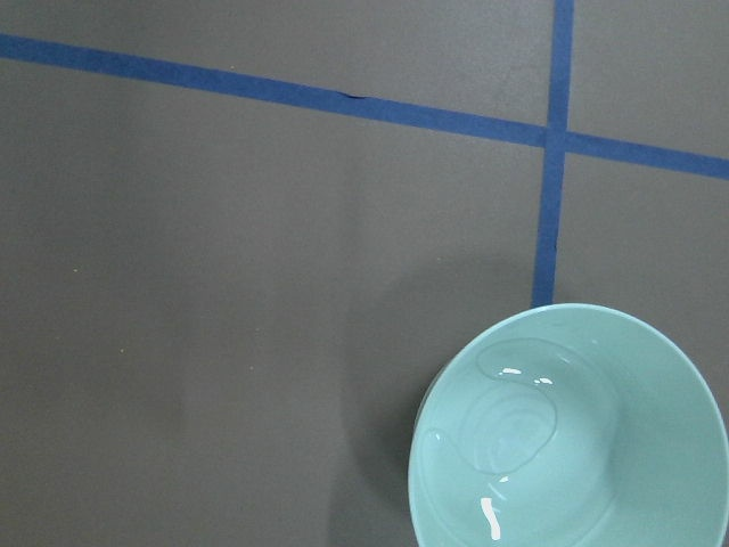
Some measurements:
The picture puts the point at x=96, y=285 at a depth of 216mm.
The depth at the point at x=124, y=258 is 218mm.
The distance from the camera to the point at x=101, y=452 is 212mm.
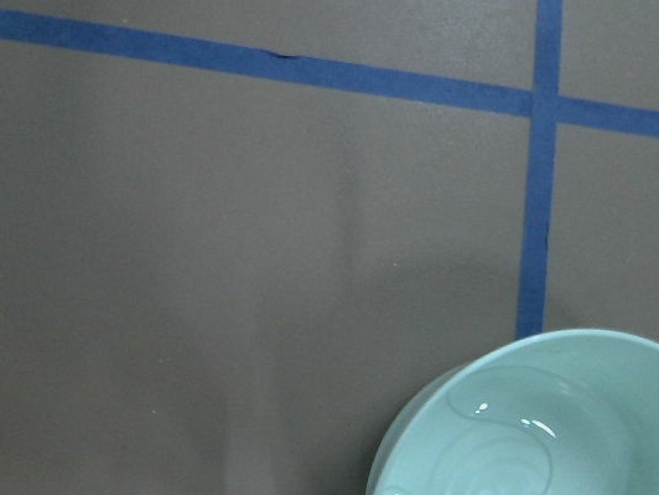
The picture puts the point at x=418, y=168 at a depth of 201mm.
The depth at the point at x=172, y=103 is 190mm.
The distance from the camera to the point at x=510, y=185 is 205mm.
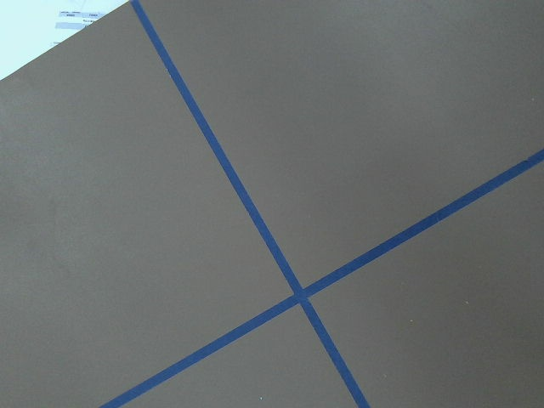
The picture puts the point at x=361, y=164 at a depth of 421mm.
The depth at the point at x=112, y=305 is 432mm.
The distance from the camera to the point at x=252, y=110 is 441mm.
